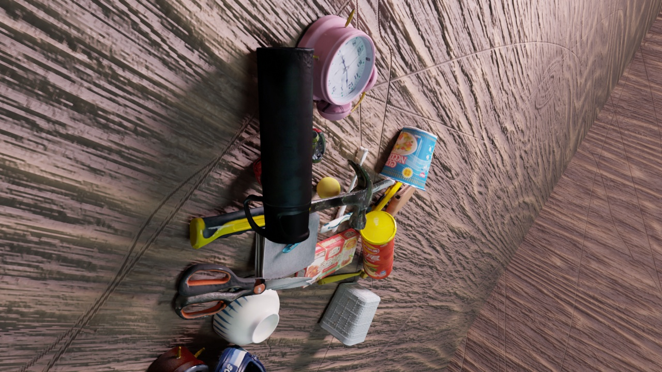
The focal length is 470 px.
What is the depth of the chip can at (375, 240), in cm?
99.8
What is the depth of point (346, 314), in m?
1.03
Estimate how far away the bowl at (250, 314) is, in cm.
78.0
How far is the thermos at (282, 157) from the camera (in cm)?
59.6
